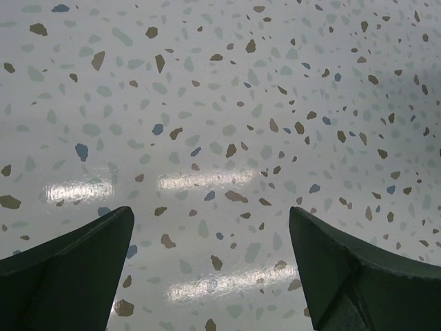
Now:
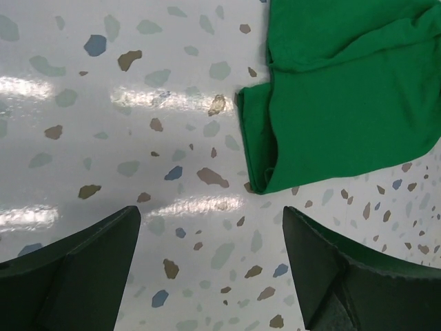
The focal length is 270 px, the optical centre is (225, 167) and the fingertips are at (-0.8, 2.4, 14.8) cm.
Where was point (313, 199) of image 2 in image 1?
[316, 207]
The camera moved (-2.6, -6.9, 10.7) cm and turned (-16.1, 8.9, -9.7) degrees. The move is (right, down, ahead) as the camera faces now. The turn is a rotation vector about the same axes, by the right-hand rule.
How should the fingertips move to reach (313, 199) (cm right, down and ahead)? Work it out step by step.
In image 1: (316, 207)
Lens distortion: small
With the camera's turn undone = (316, 207) rotated by (16.1, -8.9, 9.7) degrees = (269, 141)
Disparity in y = 141 - 199 = -58 px
Pixels from centre = 141 - 167 = -26 px
Depth = (focal length * move down - pixels from centre * move ahead) / disparity = (270 * (-6.9) - (-26) * 10.7) / (-58) = (-1863 - (-278.2)) / (-58) = -1584.8 / (-58) = 27.3 cm
Right of the camera = (x - centre x) * depth / focal length = (313 - 225) * 27.3 / 270 = 8.9 cm
Down from the camera = (y - centre y) * depth / focal length = (199 - 167) * 27.3 / 270 = 3.2 cm
From the fingertips = (right, down, depth) - fingertips = (8.9, 3.2, 27.3) - (-0.8, 2.4, 14.8) = (9.7, 0.8, 12.5) cm
Would the fingertips close on that exact spot? no
